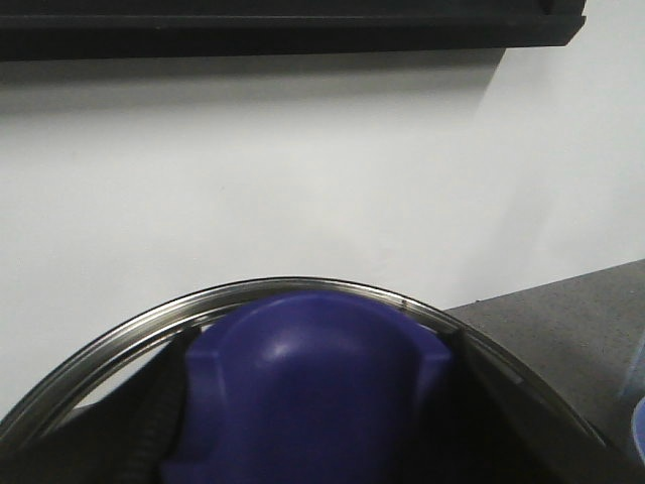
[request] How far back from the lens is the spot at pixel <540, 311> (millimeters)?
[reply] 589 mm
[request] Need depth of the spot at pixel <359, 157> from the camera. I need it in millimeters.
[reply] 439 mm
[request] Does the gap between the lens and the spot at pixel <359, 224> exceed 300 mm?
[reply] yes
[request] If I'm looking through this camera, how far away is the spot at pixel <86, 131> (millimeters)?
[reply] 342 mm
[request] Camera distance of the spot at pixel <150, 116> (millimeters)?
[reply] 354 mm
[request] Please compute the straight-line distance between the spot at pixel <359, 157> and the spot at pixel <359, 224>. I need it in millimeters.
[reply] 68 mm
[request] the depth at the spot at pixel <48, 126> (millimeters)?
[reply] 332 mm
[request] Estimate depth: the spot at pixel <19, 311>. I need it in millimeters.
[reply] 382 mm
